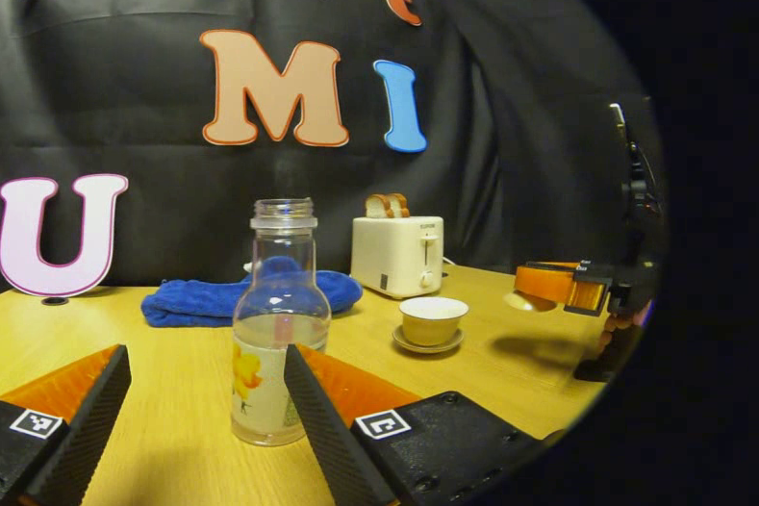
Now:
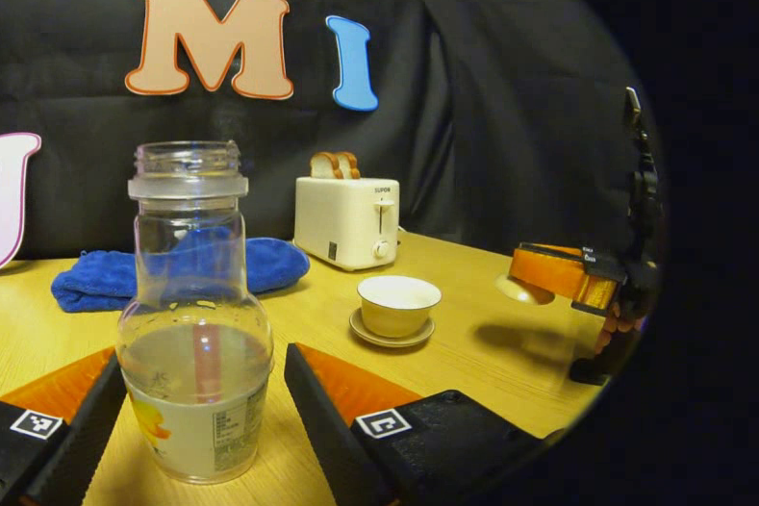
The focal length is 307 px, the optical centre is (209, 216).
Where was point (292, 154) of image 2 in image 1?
[350, 197]
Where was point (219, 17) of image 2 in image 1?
[279, 70]
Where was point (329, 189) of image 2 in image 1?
[381, 227]
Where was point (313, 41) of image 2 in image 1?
[364, 86]
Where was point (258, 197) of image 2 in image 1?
[320, 235]
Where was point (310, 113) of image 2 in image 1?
[364, 158]
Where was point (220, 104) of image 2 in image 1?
[285, 152]
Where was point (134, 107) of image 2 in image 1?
[210, 155]
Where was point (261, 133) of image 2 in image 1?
[321, 178]
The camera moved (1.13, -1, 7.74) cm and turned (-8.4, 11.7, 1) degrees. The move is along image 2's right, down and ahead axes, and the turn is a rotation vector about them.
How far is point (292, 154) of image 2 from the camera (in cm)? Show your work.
Match in image 1: (350, 197)
Lens distortion: too large to triangulate
Depth by eye ≈ 65.9 cm
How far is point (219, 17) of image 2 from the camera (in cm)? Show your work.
Match in image 1: (279, 70)
Lens distortion: too large to triangulate
Depth by eye ≈ 53.8 cm
